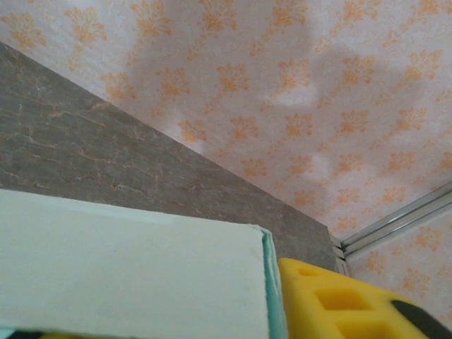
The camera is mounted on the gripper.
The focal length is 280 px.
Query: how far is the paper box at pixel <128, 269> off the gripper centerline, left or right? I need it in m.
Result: 0.024 m left
